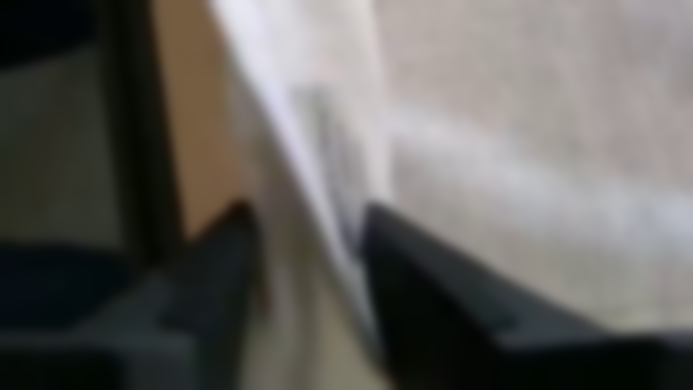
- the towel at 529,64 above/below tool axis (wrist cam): Up: 1.0 inches.
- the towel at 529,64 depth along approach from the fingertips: 1.9 inches.
